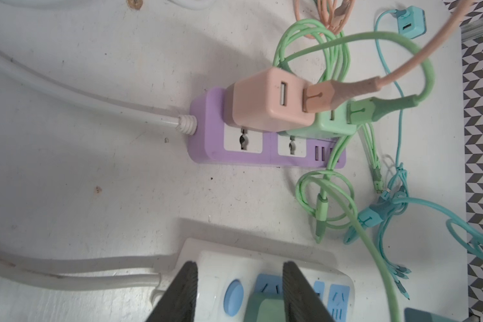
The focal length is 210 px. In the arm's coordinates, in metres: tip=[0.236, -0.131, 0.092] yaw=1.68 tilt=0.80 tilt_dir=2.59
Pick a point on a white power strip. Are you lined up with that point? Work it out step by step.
White power strip: at (225, 264)
Going straight down, the gripper lands at: (177, 237)
Offset right in the image ≈ 0.025 m
Offset up in the image ≈ -0.014 m
Image right, in the arm's axes = (cos(yaw), sin(yaw)) = (cos(1.68), sin(1.68)) = (-0.109, 0.994)
Image up, in the arm's axes = (-sin(yaw), cos(yaw)) = (-0.994, -0.109)
Move = offset right × image right + offset up × image up = 0.025 × (-0.109, 0.994) + (-0.014) × (-0.994, -0.109) = (0.011, 0.026) m
Target = tip + move = (0.236, -0.131) + (0.011, 0.026) = (0.247, -0.105) m
Distance to move = √(0.011² + 0.026²) = 0.028 m
Lined up (within 0.02 m)? 0.028 ≥ 0.02, so no
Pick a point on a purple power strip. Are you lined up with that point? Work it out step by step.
Purple power strip: at (206, 143)
Going straight down, the gripper lands at: (177, 237)
Offset right in the image ≈ 0.007 m
Offset up in the image ≈ 0.062 m
Image right, in the arm's axes = (cos(yaw), sin(yaw)) = (cos(1.68), sin(1.68)) = (-0.109, 0.994)
Image up, in the arm's axes = (-sin(yaw), cos(yaw)) = (-0.994, -0.109)
Move = offset right × image right + offset up × image up = 0.007 × (-0.109, 0.994) + 0.062 × (-0.994, -0.109) = (-0.062, 0.000) m
Target = tip + move = (0.236, -0.131) + (-0.062, 0.000) = (0.174, -0.131) m
Distance to move = √((-0.062)² + 0.000²) = 0.062 m
Lined up (within 0.02 m)? 0.062 ≥ 0.02, so no
